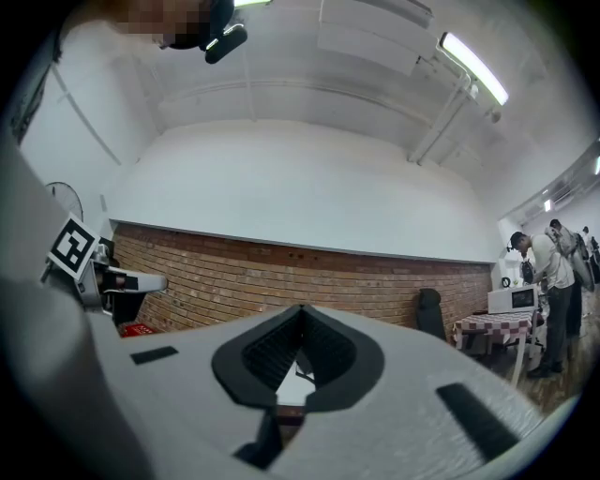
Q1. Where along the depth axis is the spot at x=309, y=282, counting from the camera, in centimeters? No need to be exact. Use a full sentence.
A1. The spot at x=309, y=282 has a depth from the camera of 101 cm.

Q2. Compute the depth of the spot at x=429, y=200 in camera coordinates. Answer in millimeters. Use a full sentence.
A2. Seen from the camera, the spot at x=429, y=200 lies at a depth of 1291 mm.

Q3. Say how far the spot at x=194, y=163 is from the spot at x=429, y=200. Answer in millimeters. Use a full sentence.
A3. A string stretched from the spot at x=194, y=163 to the spot at x=429, y=200 would measure 2698 mm.

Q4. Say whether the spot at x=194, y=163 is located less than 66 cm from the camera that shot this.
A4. No

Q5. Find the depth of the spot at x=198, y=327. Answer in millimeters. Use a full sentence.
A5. The depth of the spot at x=198, y=327 is 805 mm.

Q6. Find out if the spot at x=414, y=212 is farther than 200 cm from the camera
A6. No

